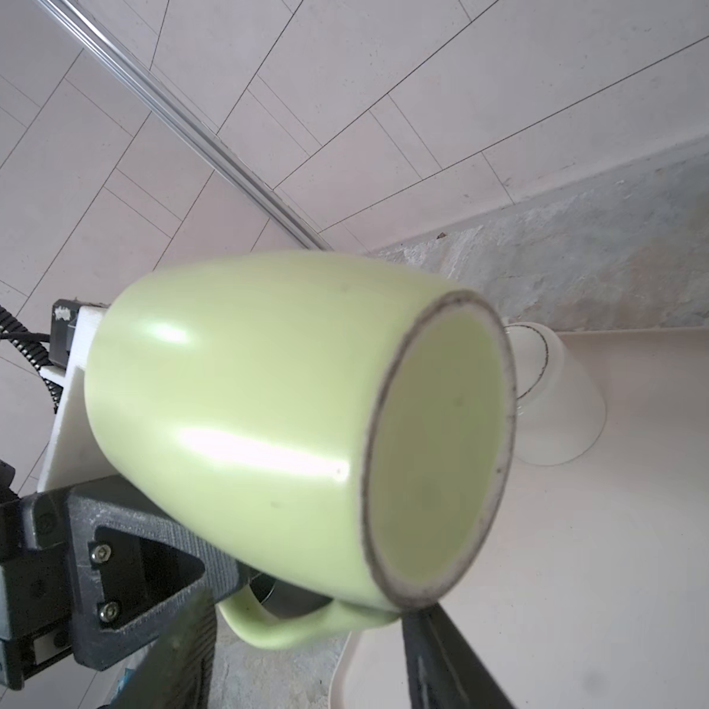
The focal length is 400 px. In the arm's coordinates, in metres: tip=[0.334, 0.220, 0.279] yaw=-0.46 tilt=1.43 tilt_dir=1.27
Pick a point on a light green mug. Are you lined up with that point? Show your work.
Light green mug: at (301, 385)
Where the gripper would land, going straight down: below the image
Offset right in the image ~ 0.045 m
Offset up in the image ~ 0.003 m
Image right, in the arm's axes = (cos(yaw), sin(yaw)) = (cos(-0.46), sin(-0.46)) = (0.896, -0.444)
Image up, in the arm's axes = (-sin(yaw), cos(yaw)) = (0.444, 0.896)
Move = offset right * image right + offset up * image up = 0.045 * (0.896, -0.444) + 0.003 * (0.444, 0.896) = (0.042, -0.017) m
Target = tip + move = (0.334, 0.220) + (0.042, -0.017) = (0.376, 0.203) m
Distance to move = sqrt(0.042**2 + (-0.017)**2) = 0.045 m
Lined up (within 0.02 m)? 0.045 >= 0.02, so no
